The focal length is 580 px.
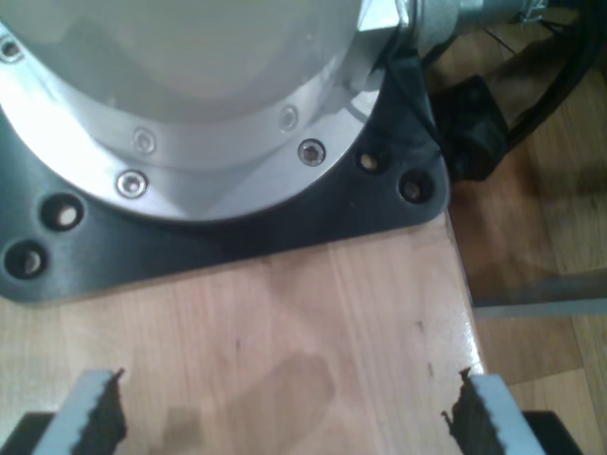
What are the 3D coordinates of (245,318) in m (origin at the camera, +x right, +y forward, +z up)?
(-0.019, 0.183, -0.027)

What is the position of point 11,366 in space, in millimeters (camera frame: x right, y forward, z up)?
(-86, 171, -39)

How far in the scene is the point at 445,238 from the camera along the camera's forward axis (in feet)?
0.645

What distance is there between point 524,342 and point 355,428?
873 mm

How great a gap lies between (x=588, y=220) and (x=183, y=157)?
1.009 metres

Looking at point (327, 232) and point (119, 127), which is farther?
point (327, 232)

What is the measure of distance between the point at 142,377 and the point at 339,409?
0.201ft

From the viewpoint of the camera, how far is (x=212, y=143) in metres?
0.157

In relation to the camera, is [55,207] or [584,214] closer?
[55,207]

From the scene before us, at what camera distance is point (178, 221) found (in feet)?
0.560

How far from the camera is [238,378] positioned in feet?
0.589

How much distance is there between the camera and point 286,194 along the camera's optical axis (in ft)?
0.574

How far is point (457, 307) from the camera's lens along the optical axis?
195 mm

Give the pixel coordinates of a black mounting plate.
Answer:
(236, 237)

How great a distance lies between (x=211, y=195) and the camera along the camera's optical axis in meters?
0.171

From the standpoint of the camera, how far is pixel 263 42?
119mm

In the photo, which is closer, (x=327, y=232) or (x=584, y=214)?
(x=327, y=232)

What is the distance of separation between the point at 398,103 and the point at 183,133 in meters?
0.080
